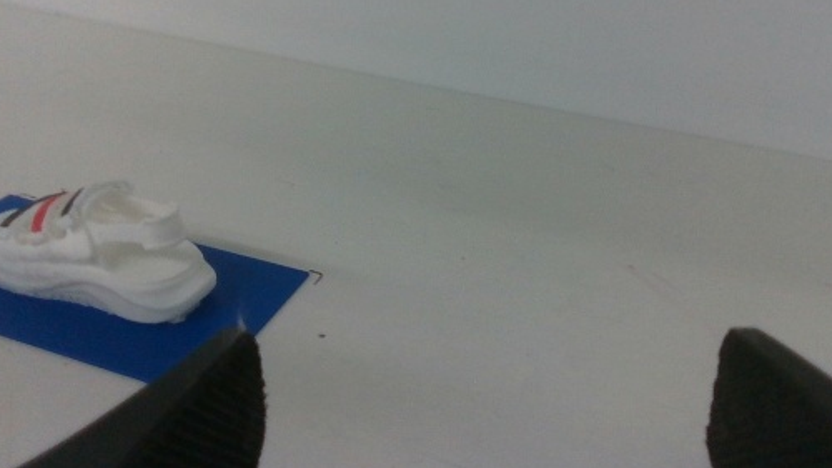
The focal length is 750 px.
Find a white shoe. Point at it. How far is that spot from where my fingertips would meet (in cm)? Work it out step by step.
Where the fingertips would meet: pixel (494, 375), depth ≈ 11.9 cm
White shoe: pixel (92, 248), depth ≈ 35.6 cm
Ahead = object depth − fingertip depth = 35.6 − 11.9 = 23.7 cm
Right of the fingertips ≈ -17.6 cm
Down from the fingertips ≈ 0.3 cm
Straight-line distance = √(ahead² + right² + down²) = √(23.7² + (-17.6)² + 0.3²) = 29.5 cm
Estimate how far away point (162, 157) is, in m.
0.502
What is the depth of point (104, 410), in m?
0.318
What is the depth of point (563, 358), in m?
0.374
